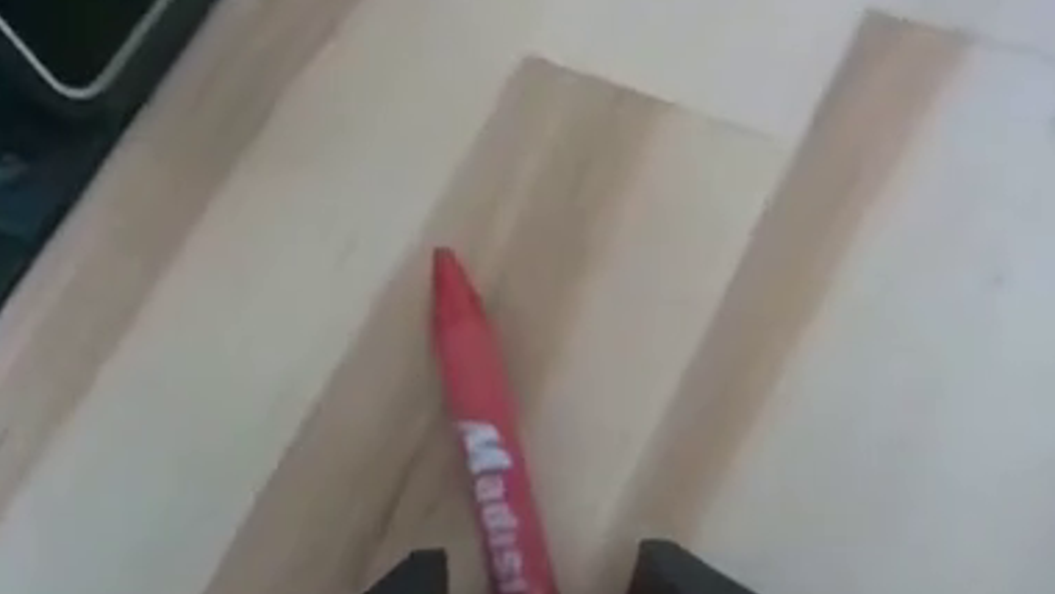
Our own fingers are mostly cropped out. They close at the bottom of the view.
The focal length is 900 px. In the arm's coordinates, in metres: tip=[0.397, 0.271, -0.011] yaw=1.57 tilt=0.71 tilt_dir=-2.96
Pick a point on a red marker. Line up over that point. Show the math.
Red marker: pixel (509, 542)
Spot straight below the gripper: (545, 584)
Error right in the image ~ -0.004 m
Error up in the image ~ 0.005 m
Image right, in the arm's axes = (cos(yaw), sin(yaw)) = (cos(1.57), sin(1.57)) = (0.001, 1.000)
Image up, in the arm's axes = (-sin(yaw), cos(yaw)) = (-1.000, 0.001)
Move = error right * image right + error up * image up = -0.004 * (0.001, 1.000) + 0.005 * (-1.000, 0.001) = (-0.005, -0.004) m
New position = tip + move = (0.397, 0.271) + (-0.005, -0.004) = (0.392, 0.267) m
Distance to move = sqrt((-0.005)**2 + (-0.004)**2) = 0.006 m
Lined up to begin with (within 0.02 m)? 0.006 < 0.02, so yes
